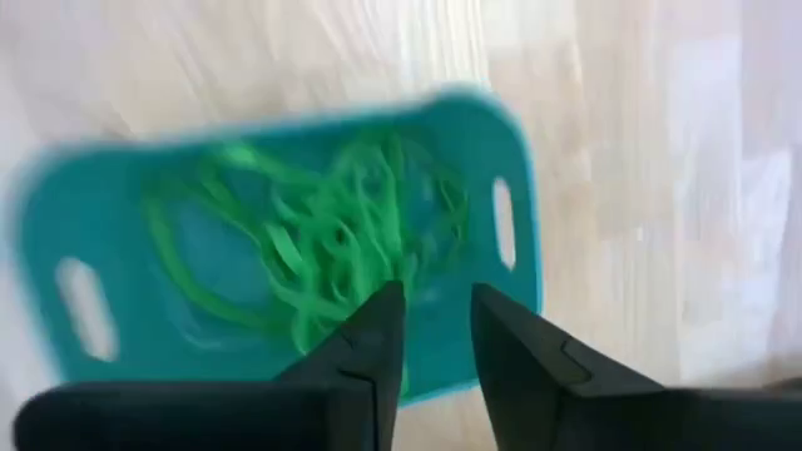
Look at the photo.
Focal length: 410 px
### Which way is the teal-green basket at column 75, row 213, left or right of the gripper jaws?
Left

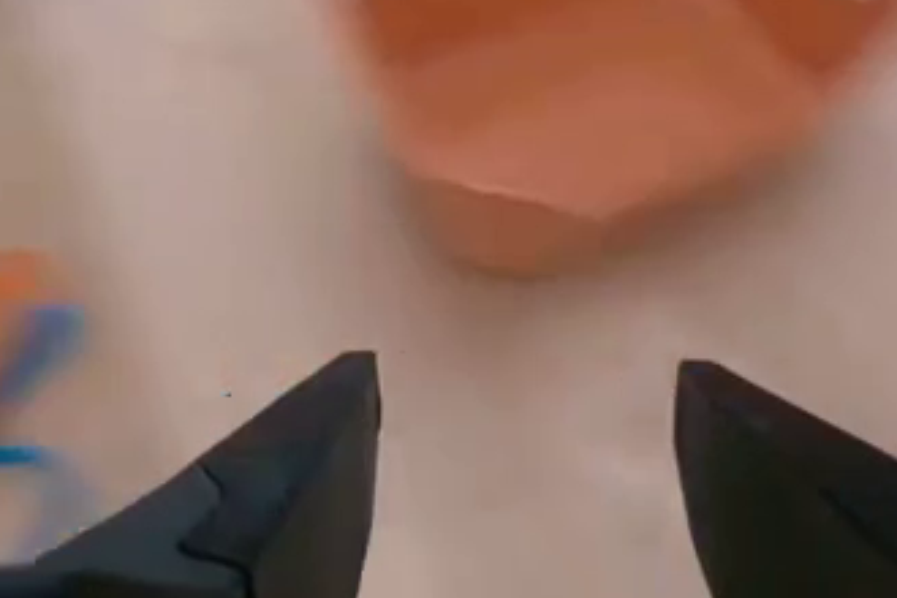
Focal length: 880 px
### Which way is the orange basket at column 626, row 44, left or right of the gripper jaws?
Right

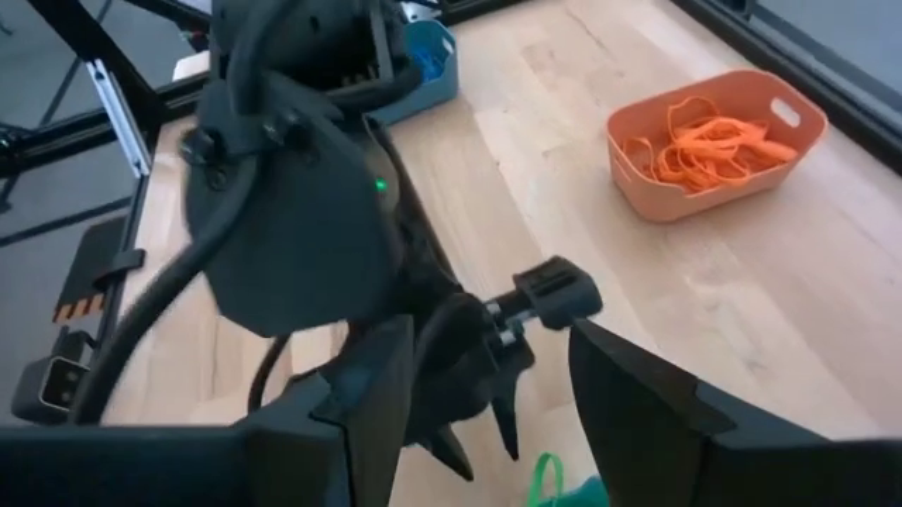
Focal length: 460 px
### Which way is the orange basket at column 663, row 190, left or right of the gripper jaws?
Right

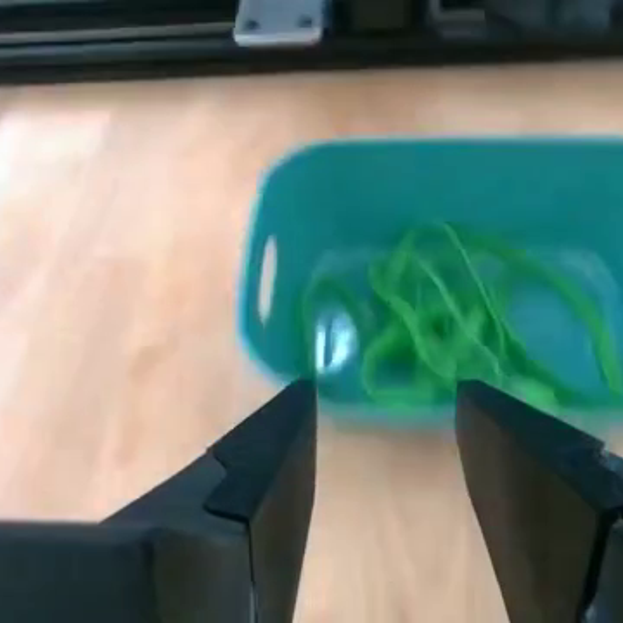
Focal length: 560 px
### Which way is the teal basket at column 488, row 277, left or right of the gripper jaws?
Right

